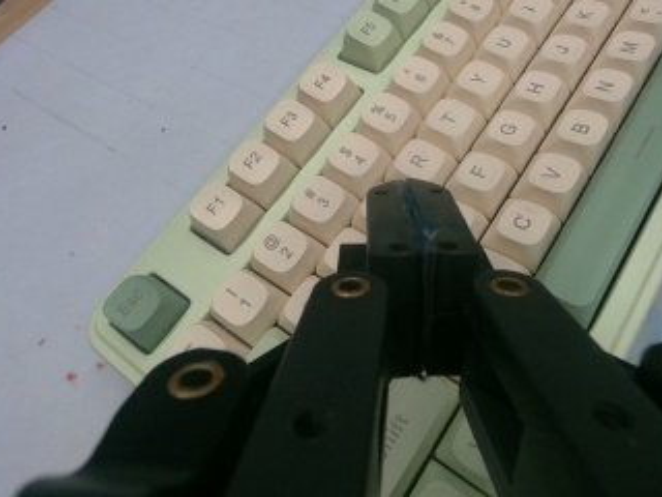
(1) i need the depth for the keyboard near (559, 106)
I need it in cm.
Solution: approx. 14.6 cm
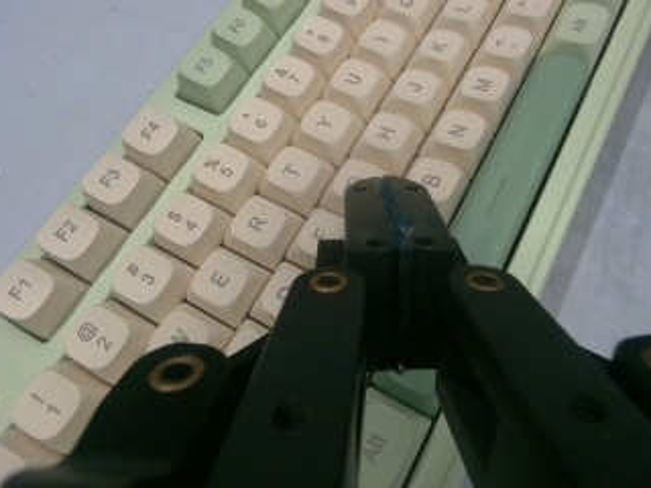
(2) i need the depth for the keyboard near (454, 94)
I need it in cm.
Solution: approx. 13.8 cm
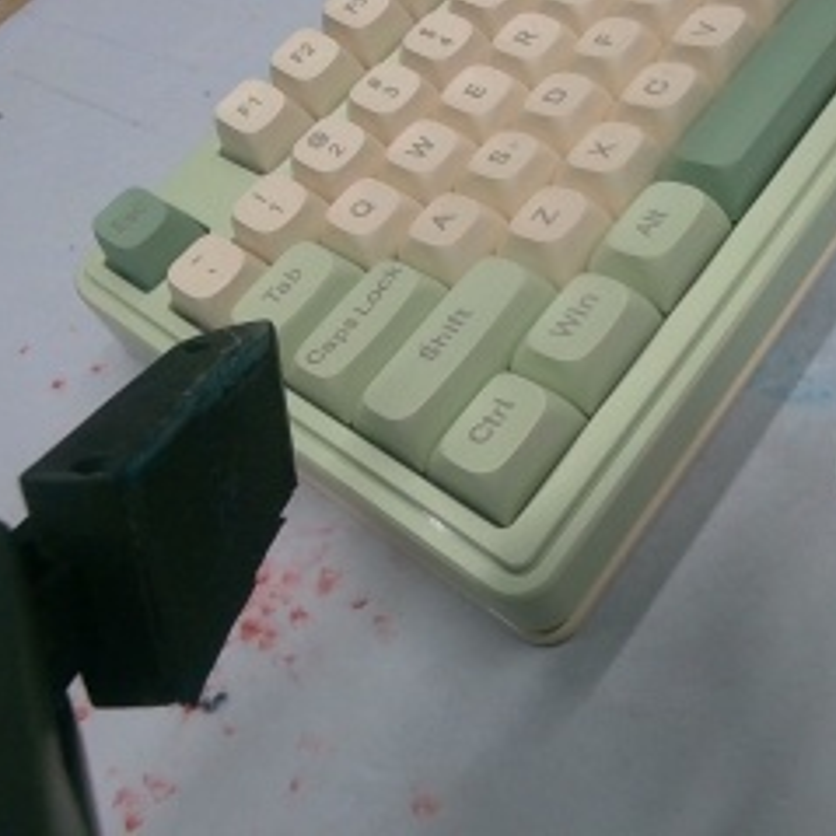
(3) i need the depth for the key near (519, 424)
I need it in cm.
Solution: approx. 12.1 cm
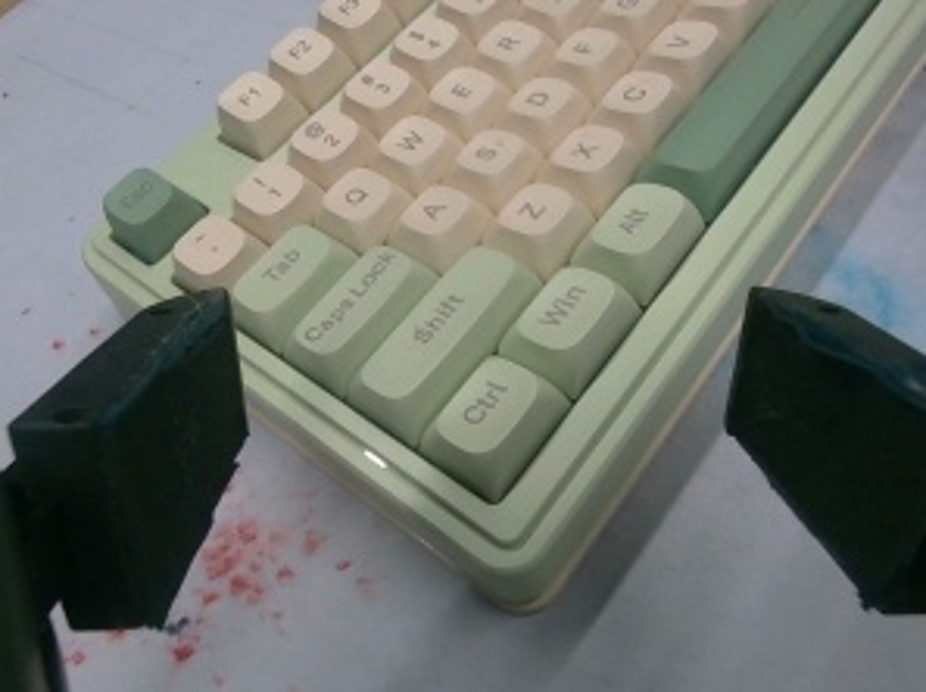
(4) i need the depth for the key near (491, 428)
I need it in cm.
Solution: approx. 11.3 cm
